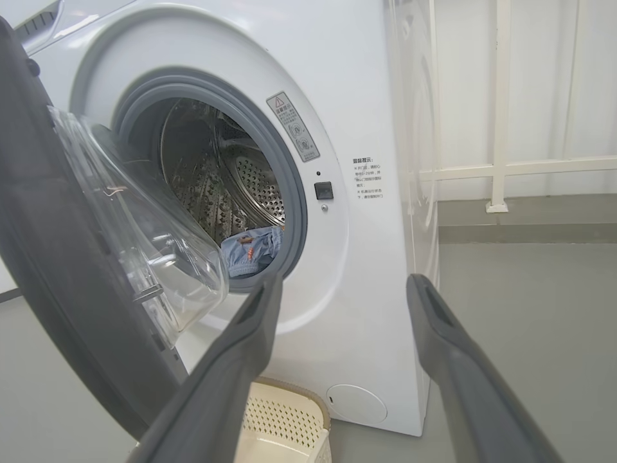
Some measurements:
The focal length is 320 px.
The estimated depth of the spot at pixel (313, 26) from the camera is 31.3cm.
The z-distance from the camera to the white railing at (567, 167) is 103.1cm.
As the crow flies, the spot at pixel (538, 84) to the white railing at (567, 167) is 29.8cm.
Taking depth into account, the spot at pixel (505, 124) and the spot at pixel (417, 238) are 89.0cm apart.
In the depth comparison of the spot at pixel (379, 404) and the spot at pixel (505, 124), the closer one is the spot at pixel (379, 404).
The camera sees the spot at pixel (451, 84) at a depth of 114.3cm.
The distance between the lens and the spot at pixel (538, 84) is 102.9cm.
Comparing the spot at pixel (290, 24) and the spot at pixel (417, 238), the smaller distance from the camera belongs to the spot at pixel (290, 24).
